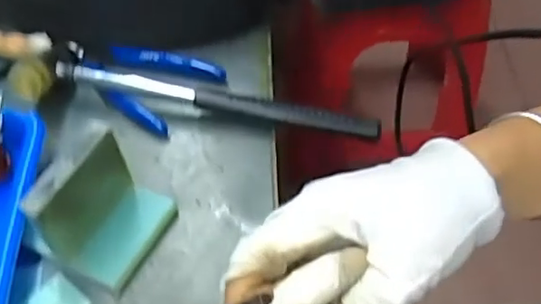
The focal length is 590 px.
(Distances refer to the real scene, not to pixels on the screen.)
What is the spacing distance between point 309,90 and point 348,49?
0.344ft

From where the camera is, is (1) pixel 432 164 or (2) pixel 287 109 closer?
(1) pixel 432 164

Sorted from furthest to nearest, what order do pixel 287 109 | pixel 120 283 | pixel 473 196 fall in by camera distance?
pixel 287 109, pixel 120 283, pixel 473 196

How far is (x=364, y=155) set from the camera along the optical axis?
45.62 inches

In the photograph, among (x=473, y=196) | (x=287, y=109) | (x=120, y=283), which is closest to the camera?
(x=473, y=196)

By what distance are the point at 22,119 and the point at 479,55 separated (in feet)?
2.84

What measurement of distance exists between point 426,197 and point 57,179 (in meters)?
0.19

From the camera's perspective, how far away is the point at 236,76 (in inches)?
17.09

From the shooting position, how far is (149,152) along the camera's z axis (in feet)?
1.31

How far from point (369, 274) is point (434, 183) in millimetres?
53

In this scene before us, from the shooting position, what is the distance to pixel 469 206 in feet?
0.84

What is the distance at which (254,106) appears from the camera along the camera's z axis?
0.40 m

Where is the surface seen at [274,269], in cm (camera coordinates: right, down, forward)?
(0.2, 5.1, 25.2)

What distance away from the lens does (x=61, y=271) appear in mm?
340

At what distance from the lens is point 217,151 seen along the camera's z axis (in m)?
0.40

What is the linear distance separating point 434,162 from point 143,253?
180 millimetres

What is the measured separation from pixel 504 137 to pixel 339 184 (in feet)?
0.29

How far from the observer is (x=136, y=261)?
346mm

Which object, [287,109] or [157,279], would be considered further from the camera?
[287,109]

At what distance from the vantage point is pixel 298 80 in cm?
101.4

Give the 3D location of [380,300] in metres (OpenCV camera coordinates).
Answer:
(0.045, 0.061, 0.235)

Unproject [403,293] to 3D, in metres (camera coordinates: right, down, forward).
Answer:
(0.054, 0.057, 0.233)
